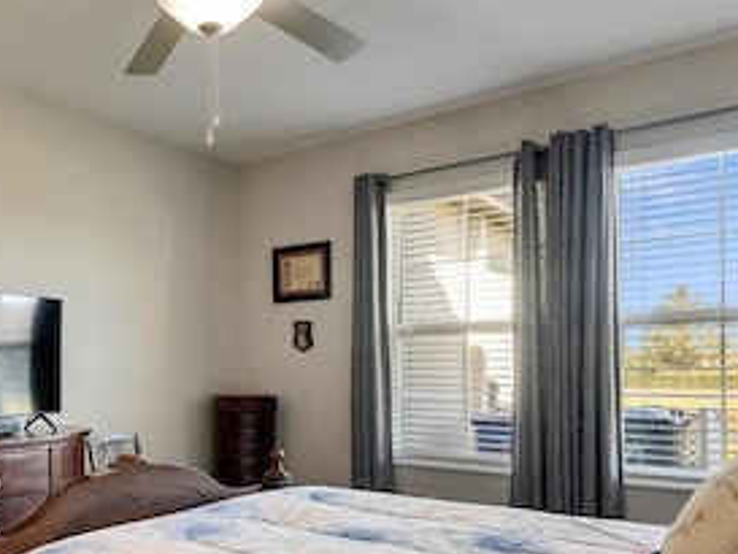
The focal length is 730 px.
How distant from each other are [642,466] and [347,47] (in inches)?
95.0

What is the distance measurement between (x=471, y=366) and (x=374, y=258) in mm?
826

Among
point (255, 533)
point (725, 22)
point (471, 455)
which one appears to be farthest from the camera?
point (471, 455)

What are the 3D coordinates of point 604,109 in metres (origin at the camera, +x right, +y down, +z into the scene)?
(1.06, -0.77, 3.94)

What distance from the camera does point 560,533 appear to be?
1.92 meters

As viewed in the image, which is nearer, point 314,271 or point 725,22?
point 725,22

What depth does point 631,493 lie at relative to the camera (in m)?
3.64

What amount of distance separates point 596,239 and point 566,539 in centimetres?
212

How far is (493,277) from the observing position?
4245 millimetres

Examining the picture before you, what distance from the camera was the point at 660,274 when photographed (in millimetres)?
3811

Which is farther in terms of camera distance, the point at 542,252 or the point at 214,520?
the point at 542,252

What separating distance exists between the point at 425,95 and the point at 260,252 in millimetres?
1508

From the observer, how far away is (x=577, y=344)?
12.2 feet

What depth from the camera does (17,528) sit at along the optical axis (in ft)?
5.69

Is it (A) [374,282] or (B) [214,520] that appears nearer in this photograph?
(B) [214,520]

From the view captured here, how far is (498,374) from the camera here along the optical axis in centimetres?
417

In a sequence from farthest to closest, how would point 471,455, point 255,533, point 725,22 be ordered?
point 471,455, point 725,22, point 255,533

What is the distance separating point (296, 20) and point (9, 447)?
75.9 inches

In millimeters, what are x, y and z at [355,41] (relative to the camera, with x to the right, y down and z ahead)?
(-76, -739, 2496)

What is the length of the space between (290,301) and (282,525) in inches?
115

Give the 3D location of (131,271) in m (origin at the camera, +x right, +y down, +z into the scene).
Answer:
(-1.42, -0.03, 4.16)

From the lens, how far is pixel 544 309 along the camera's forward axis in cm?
384

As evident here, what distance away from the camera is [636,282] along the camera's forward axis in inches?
151
